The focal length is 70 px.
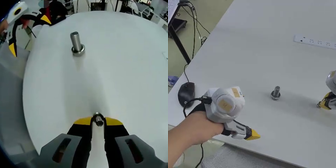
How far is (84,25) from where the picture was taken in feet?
0.805

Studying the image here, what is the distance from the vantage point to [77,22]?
0.263 m

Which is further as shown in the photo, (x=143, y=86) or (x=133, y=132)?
(x=143, y=86)

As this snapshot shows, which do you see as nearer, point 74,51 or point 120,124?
point 120,124

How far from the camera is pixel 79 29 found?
235 millimetres

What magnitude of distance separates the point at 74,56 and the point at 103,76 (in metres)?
0.093

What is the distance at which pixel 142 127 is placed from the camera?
4.24 inches

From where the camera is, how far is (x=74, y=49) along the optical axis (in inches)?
6.79

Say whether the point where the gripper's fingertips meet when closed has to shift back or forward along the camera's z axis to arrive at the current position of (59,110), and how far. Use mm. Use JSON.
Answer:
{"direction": "forward", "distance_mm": 27}

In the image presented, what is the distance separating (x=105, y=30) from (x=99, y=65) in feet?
0.554

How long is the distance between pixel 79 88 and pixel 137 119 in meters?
0.149

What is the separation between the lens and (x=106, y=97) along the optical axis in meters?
0.145

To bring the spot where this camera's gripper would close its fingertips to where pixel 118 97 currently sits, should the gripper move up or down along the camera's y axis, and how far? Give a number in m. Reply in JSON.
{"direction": "up", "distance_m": 0.037}

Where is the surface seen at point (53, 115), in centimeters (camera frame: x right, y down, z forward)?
(-7.1, 6.9, 14.7)

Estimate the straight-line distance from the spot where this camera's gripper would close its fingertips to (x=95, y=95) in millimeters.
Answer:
50

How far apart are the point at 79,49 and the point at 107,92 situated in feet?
0.391

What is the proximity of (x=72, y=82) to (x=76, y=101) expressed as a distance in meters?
0.043

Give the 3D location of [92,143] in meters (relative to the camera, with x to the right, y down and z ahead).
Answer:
(0.012, 0.124, 0.116)

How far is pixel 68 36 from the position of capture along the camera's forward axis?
22.7cm

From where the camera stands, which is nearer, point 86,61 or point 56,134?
point 56,134

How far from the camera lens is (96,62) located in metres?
0.174

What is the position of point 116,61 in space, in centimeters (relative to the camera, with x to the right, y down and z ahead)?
(8.1, -5.8, 16.8)

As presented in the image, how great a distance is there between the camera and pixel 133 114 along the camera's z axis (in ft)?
0.404

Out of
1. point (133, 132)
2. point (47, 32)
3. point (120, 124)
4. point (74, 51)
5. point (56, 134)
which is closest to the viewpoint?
point (120, 124)

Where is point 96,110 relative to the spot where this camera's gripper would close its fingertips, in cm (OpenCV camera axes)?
(0.1, -1.2, 1.7)

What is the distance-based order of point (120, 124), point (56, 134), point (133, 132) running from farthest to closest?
point (56, 134), point (133, 132), point (120, 124)

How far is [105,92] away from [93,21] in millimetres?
322
